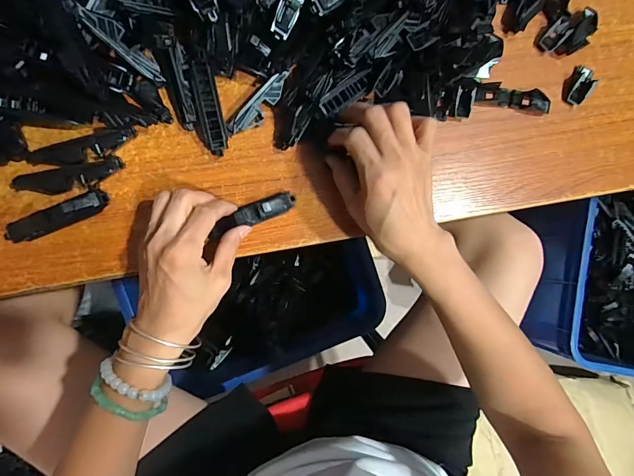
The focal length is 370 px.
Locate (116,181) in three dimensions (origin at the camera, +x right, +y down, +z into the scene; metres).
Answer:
(-0.172, -0.049, 0.315)

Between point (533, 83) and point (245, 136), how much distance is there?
0.291 meters

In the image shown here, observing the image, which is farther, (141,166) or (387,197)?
(141,166)

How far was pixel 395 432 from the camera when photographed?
0.483 m

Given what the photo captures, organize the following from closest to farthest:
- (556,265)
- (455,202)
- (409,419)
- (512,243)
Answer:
(455,202)
(512,243)
(409,419)
(556,265)

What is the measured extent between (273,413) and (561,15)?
583 millimetres

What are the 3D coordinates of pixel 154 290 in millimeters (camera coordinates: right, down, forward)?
(-118, 38, 267)

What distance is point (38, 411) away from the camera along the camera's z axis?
339 mm

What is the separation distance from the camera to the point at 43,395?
343mm

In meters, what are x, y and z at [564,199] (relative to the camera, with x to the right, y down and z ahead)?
(0.252, -0.039, 0.374)

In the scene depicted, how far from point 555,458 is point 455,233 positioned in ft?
0.804

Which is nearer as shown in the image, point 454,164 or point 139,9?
point 139,9

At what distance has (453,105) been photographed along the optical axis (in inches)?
13.87

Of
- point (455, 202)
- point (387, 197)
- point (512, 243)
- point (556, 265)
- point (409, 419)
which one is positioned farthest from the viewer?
point (556, 265)

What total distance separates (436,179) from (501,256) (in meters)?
0.134

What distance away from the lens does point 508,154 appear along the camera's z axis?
1.204ft

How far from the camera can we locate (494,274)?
1.375 feet

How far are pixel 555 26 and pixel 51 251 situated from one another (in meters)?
0.515

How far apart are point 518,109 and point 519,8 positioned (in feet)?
0.319

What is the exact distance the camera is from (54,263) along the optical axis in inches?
11.99

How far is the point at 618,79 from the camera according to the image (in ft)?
1.255

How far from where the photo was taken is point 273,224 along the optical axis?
332mm
